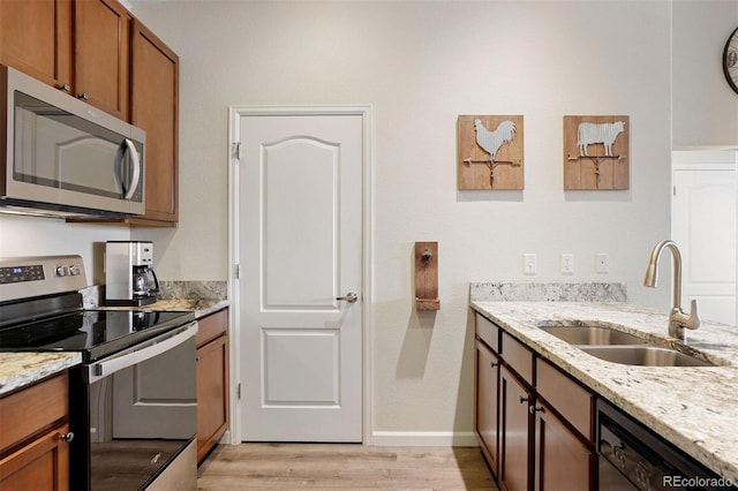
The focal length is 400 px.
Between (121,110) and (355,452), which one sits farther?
(355,452)

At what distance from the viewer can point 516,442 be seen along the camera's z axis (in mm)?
1685

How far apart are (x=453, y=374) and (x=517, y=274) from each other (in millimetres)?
728

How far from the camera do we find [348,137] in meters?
2.49

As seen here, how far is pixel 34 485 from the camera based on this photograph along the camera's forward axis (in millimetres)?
1104

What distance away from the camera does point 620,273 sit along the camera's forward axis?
2.47 metres

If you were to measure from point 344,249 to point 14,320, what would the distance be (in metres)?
1.57

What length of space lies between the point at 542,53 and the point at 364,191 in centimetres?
139

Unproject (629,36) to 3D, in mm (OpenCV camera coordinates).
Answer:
(1596, -1285, 2463)

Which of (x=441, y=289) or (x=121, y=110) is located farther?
(x=441, y=289)

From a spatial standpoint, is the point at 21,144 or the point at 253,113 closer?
the point at 21,144

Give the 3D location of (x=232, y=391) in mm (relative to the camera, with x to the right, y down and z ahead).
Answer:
(-846, 903, 2484)

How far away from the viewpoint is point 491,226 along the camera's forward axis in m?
2.49

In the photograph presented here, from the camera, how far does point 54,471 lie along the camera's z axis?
3.86 feet

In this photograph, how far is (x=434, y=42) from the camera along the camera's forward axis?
2.48 meters

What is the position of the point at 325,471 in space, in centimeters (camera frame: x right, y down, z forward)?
(-24, 124, 219)

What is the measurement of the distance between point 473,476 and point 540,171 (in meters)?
1.80

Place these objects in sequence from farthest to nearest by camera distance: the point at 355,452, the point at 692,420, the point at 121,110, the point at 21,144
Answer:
the point at 355,452 > the point at 121,110 > the point at 21,144 > the point at 692,420

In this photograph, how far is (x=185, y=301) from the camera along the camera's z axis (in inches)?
94.8

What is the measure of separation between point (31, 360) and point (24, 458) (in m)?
0.26

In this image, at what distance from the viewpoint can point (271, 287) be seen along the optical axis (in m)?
2.51

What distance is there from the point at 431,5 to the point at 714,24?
1768mm

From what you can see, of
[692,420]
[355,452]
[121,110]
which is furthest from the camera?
[355,452]
